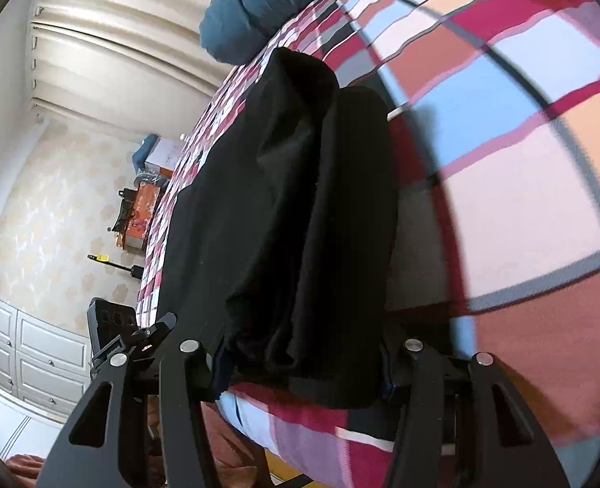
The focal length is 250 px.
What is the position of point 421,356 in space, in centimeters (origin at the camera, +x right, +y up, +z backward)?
(3.8, -3.6, -6.7)

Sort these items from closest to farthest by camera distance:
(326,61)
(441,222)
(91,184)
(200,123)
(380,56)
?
(441,222)
(380,56)
(326,61)
(200,123)
(91,184)

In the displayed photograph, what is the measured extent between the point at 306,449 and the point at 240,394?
9.2 centimetres

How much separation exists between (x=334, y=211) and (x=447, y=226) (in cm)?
4.9

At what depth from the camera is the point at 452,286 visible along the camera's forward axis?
0.271 ft

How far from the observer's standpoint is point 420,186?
0.104 meters

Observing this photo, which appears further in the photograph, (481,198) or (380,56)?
(380,56)

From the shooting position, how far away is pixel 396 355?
7.2cm

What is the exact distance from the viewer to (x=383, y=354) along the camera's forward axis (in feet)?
0.245

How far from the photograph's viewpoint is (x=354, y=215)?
8.6 centimetres

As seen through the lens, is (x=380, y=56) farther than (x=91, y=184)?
No

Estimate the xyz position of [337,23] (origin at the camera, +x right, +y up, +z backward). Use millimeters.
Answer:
(54, 316, -254)

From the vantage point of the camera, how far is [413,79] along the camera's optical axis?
4.70 inches

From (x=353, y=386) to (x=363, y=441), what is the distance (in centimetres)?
4.8

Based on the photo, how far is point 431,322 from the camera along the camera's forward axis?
8.5 cm

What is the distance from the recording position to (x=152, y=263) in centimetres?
87.3

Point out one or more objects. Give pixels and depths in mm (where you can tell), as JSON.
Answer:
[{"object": "orange box", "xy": [139, 212], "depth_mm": 1760}, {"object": "pants", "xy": [282, 215]}, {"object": "bedspread", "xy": [525, 174]}, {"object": "white cabinet", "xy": [26, 357]}]

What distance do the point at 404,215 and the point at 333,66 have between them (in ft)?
0.669
